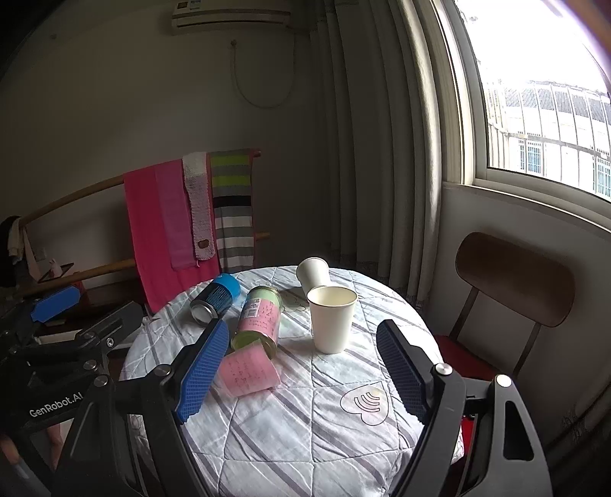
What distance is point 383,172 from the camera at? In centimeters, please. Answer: Approximately 90.4 cm.
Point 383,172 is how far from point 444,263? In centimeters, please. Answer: Looks like 45.2 cm.
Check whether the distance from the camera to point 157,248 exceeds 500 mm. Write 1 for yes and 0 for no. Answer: 1
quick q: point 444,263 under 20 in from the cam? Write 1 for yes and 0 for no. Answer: 0
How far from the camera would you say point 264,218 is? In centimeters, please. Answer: I'd estimate 156.9 cm.
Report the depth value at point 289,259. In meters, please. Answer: It's roughly 1.724 m from the lens.
